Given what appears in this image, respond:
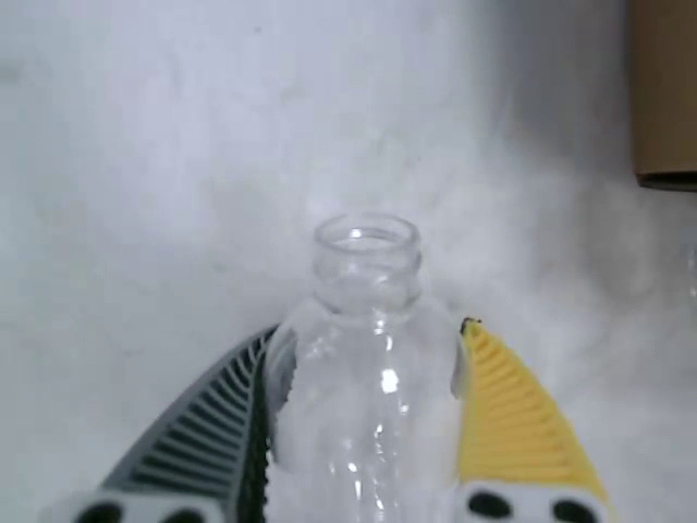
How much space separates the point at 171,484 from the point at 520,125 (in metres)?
0.119

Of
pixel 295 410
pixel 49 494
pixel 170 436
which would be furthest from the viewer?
pixel 49 494

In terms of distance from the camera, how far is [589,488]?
95 mm

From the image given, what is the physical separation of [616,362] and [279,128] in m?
0.116

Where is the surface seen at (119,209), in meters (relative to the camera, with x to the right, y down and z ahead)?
(-0.067, -0.015, 0.143)

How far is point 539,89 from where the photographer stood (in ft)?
0.431

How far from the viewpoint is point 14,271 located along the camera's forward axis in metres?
0.148

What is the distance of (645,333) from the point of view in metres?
0.138

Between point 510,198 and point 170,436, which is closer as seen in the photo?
point 170,436

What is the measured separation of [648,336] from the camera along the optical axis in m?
0.138

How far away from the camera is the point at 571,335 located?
139mm

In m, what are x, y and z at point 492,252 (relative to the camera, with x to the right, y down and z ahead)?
(0.040, -0.003, 0.138)

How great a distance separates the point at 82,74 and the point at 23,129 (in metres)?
0.024

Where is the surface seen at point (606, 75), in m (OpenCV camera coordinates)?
(0.067, -0.049, 0.130)

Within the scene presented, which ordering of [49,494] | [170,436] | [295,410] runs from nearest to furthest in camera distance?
[170,436] → [295,410] → [49,494]

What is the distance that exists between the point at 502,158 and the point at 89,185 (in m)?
0.117

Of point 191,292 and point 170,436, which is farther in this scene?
point 191,292

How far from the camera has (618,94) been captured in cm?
13.0

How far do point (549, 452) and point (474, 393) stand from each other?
0.075 feet

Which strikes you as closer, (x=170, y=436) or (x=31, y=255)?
(x=170, y=436)

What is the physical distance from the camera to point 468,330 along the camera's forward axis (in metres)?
0.145

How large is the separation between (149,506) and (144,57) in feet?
0.373

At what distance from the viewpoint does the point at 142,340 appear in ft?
0.486
